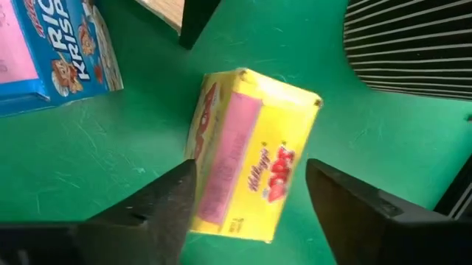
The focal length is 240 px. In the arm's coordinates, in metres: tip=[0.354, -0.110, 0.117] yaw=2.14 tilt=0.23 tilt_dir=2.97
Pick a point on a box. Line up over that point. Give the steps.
Box: pixel (253, 121)
Spot straight below the gripper: (258, 172)
Error right in the image ≈ -0.005 m
Error up in the image ≈ 0.026 m
Image right, in the arm's axes = (cos(yaw), sin(yaw)) = (cos(2.14), sin(2.14)) = (-0.539, 0.842)
Image up, in the arm's axes = (-sin(yaw), cos(yaw)) = (-0.842, -0.539)
Move = error right × image right + error up × image up = -0.005 × (-0.539, 0.842) + 0.026 × (-0.842, -0.539) = (-0.019, -0.018) m
Target = tip + move = (0.354, -0.110) + (-0.019, -0.018) = (0.335, -0.128) m
Distance to move = √((-0.019)² + (-0.018)²) = 0.026 m
Lined up to begin with (within 0.02 m)? 0.026 ≥ 0.02, so no
